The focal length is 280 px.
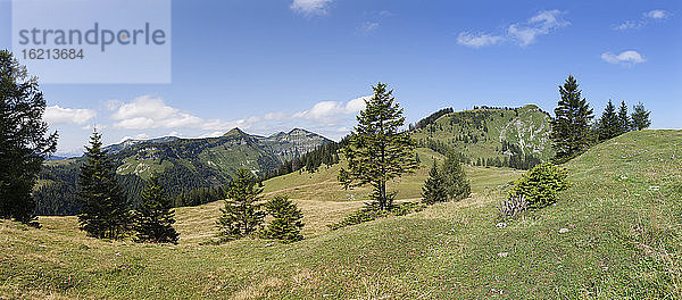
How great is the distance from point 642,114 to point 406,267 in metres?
100

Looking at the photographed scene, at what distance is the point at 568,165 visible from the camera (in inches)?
1437

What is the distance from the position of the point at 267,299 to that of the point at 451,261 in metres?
7.79

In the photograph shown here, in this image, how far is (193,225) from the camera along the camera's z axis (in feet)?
235

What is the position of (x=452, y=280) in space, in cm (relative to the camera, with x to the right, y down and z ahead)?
(410, 477, 1018)

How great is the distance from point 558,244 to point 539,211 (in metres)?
7.14

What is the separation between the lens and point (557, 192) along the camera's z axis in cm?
1914

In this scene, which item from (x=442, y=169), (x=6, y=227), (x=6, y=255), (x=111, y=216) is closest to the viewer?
(x=6, y=255)

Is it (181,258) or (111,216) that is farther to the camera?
(111,216)

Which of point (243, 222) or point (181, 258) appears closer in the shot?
point (181, 258)

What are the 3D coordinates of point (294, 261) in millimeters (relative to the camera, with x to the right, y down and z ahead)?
(-2483, 6040, 14992)

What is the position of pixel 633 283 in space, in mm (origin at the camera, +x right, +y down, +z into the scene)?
(7462, 3405, 7086)

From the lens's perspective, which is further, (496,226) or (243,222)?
(243,222)

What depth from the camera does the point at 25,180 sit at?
24141mm

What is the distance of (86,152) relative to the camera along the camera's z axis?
3322 cm

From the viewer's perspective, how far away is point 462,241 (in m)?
14.4

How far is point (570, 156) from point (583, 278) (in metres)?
52.1

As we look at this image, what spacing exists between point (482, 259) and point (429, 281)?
2.58 m

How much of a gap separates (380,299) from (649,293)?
6.31 m

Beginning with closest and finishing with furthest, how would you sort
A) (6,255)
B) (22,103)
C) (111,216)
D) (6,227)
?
(6,255)
(6,227)
(22,103)
(111,216)

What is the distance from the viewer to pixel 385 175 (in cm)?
2703

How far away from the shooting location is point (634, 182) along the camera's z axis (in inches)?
727

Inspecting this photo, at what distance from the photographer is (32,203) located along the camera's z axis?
87.4 ft
